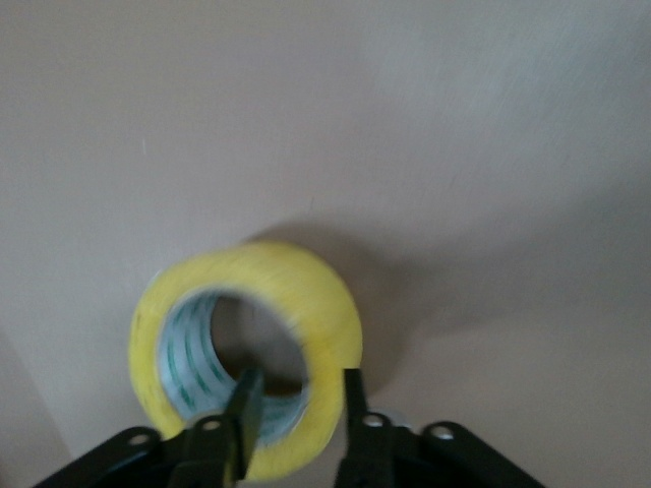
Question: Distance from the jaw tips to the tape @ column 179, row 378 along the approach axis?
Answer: 2.9 centimeters

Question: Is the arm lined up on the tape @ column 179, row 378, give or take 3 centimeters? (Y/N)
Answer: N

